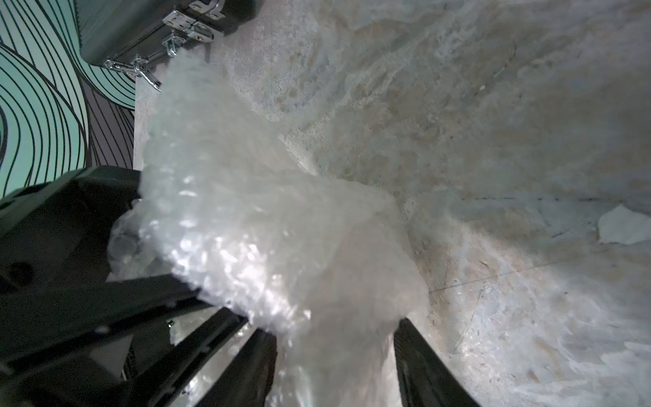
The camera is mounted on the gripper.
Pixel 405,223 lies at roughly 0.145 m from the camera.
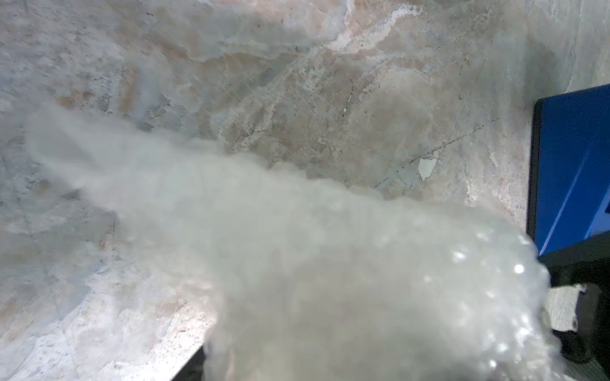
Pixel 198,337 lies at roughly 0.148 m from the camera.
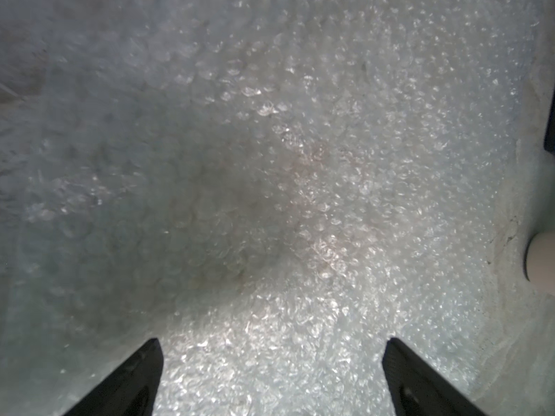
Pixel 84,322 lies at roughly 0.095 m from the camera.
